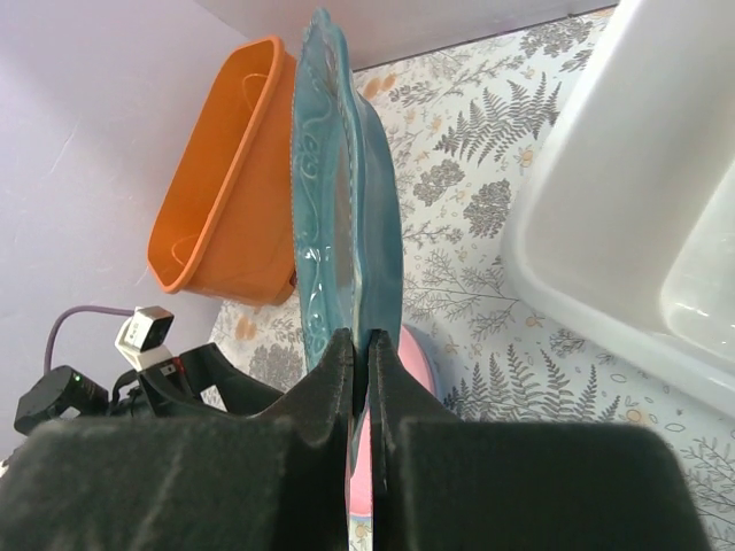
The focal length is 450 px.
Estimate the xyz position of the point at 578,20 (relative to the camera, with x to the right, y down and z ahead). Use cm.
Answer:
(20.8, -25.8, 44.1)

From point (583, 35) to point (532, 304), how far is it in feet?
1.191

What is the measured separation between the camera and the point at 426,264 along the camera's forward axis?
49.6 cm

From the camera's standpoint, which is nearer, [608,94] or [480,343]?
[608,94]

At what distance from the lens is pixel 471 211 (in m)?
0.472

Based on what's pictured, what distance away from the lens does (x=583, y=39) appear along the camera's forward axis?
429mm

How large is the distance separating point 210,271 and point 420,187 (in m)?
0.292

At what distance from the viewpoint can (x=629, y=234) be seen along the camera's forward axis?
25.8 cm

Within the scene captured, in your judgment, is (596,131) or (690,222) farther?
(690,222)

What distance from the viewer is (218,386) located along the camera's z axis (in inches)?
21.16

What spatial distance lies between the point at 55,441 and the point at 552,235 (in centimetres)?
22.2

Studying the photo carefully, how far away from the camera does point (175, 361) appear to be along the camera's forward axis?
0.498 metres

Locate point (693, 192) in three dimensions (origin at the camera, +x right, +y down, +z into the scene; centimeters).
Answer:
(20.6, -5.6, 28.3)

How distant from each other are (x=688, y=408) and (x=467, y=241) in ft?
0.782

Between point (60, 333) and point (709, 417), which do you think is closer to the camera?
point (709, 417)

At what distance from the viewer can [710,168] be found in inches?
11.17

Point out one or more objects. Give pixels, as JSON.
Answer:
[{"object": "plate", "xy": [343, 218]}]

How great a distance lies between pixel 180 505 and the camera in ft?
0.100
